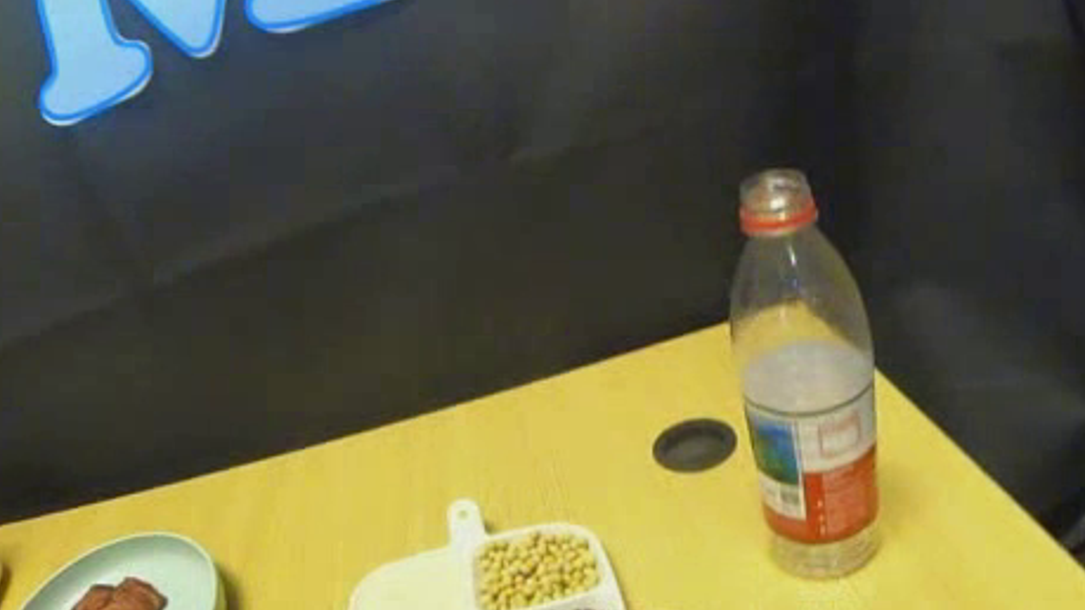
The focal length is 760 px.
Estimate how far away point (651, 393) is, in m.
0.52
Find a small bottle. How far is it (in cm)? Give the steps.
Position in the image: (802, 332)
Edge pixels: (741, 383), (870, 362)
Size in pixels = sqrt((870 - 741)**2 + (383 - 362)**2) = 131 px
Physical size ~ 5.1 cm
Distance = focal length * physical size / size in pixels = 760 * 5.1 / 131 = 29.6 cm
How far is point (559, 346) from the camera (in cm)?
61.6
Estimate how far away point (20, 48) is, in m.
0.44
